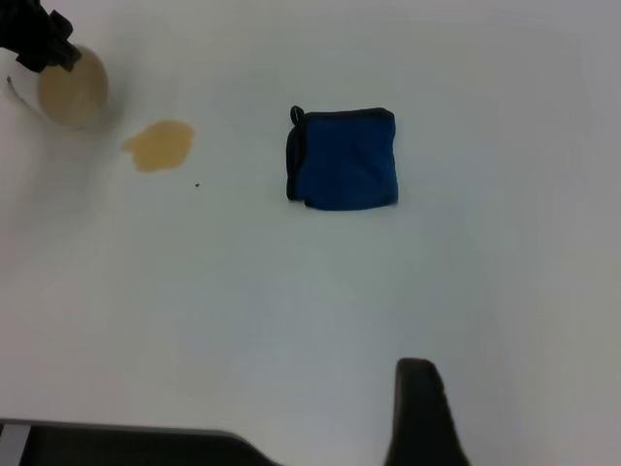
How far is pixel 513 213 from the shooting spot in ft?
1.844

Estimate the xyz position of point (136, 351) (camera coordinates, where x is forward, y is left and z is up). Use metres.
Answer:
(0.518, 0.148, -0.100)

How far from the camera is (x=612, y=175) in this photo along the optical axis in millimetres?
575

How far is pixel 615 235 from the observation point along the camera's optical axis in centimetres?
54.1

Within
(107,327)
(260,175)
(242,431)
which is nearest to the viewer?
(242,431)

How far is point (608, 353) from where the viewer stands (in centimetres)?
48.5

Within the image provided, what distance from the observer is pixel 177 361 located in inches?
20.11

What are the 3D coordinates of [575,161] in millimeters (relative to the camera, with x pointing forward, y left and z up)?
(587, -267, 75)

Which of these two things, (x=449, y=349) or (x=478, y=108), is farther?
(x=478, y=108)

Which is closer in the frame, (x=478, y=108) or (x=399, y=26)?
(x=478, y=108)

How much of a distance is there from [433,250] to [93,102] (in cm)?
39.1

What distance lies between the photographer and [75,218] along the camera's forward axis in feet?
1.960

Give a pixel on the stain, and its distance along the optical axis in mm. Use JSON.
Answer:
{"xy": [160, 145], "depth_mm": 641}

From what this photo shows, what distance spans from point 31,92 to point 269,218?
0.859 feet

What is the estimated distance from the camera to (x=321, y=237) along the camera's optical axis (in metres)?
0.565

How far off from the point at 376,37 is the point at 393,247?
28.9 cm

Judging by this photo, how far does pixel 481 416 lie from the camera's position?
0.467 meters

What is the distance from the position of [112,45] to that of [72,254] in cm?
29.8
